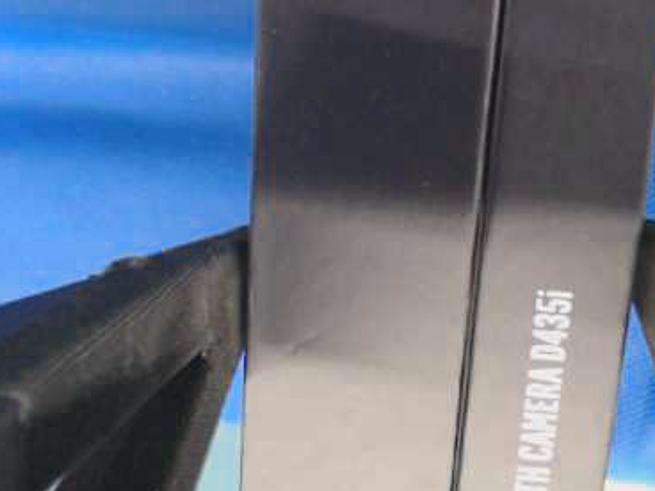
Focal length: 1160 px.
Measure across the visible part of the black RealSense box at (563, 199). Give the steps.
Actual span: about 1.9 cm
Edges: (488, 190), (643, 209)
Span in pixels = sqrt((643 - 488)^2 + (209 - 190)^2) = 156 px
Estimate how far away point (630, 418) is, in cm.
24.5
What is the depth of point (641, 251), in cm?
14.9
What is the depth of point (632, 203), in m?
0.137
